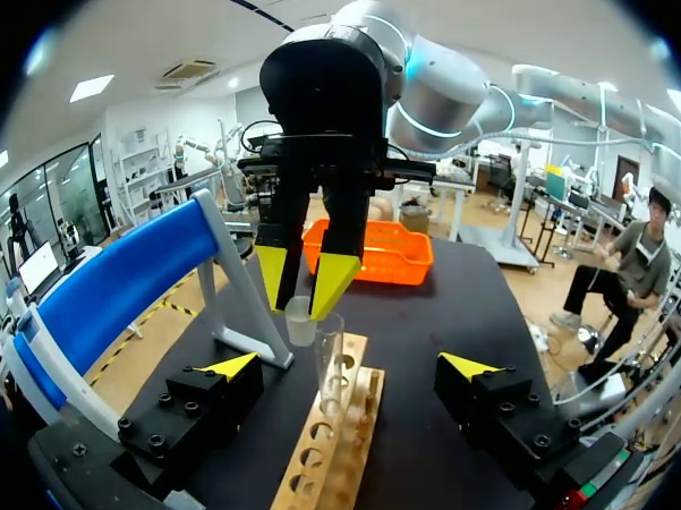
Camera-to-spot at pixel (x=533, y=221) range? Reply in plain English.
Answer:
Depth: 3108 millimetres.
Could you estimate how far the spot at pixel (x=454, y=332) is from the camera? Reply in plain English.
Answer:
It's roughly 388 millimetres from the lens.
Is the spot at pixel (x=389, y=401) more distant from the camera than 400 millimetres? Reply YES or NO.
Answer:
NO
The spot at pixel (x=348, y=466) is how far from the camera? Reply in plain English.
Answer:
Looks like 195 millimetres.
I need to know which of the spot at pixel (x=244, y=236) and the spot at pixel (x=349, y=467) is farther from the camera. Reply in plain English.
Answer:
The spot at pixel (x=244, y=236) is the more distant one.
From this vantage point, how far off is the spot at pixel (x=363, y=349)? Reply in plain English.
Answer:
It's 275 millimetres away.
